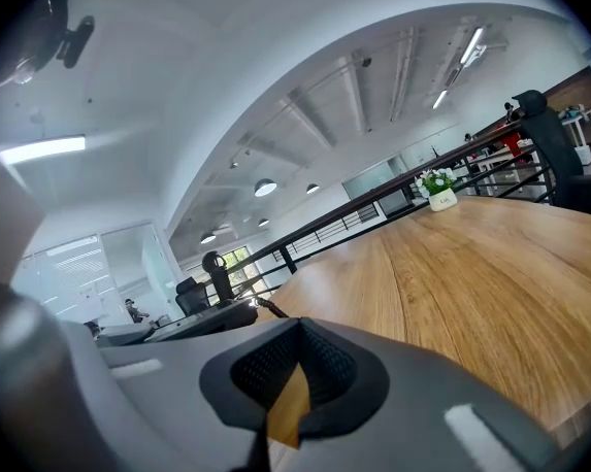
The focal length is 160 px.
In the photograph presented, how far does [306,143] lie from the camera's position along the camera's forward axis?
450.0cm

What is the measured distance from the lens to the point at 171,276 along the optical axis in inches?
84.40

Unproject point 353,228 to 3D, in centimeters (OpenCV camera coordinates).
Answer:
(220.0, -30.4, 572.3)

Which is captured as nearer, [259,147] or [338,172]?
[259,147]

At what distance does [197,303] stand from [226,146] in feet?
6.77

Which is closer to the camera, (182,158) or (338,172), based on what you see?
(182,158)

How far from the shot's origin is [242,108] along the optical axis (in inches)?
45.31

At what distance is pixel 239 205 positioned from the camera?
18.781 ft

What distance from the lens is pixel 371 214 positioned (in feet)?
17.42

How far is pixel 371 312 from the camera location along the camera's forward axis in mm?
260

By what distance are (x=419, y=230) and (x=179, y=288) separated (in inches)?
105.31

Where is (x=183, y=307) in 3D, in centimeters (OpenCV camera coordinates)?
(-161.8, 101.3, 184.2)

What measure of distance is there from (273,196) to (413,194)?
5090mm

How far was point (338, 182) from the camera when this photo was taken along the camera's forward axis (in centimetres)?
563.1

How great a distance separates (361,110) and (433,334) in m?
5.06

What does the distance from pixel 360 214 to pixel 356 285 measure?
5691mm

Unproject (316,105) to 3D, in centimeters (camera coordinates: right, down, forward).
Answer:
(46.5, -309.6, 307.3)

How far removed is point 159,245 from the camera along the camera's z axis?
84.01 inches

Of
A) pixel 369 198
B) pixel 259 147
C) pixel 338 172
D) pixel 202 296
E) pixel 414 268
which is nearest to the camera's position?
pixel 414 268

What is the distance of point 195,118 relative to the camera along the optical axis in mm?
1448

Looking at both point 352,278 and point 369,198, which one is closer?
point 352,278

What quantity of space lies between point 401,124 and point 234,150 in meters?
5.33

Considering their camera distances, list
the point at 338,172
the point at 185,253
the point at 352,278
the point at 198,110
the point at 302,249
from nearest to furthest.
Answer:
the point at 352,278 → the point at 198,110 → the point at 185,253 → the point at 338,172 → the point at 302,249
